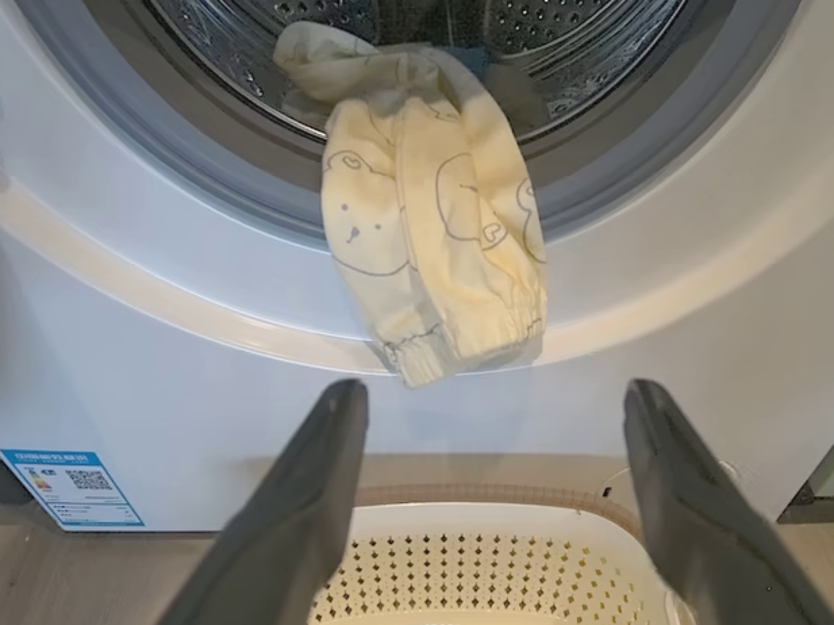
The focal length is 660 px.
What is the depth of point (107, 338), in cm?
37.3
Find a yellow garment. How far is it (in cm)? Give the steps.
Position in the image: (433, 234)
Edge pixels: (324, 214), (520, 155)
Size in pixels = √((520 − 324)² + (214 − 155)²) = 205 px
Actual size ≈ 10.7 cm
Depth = focal length × actual size ÷ size in pixels = 660 × 10.7 ÷ 205 = 34.4 cm
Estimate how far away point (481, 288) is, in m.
0.316
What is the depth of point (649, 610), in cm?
43.0
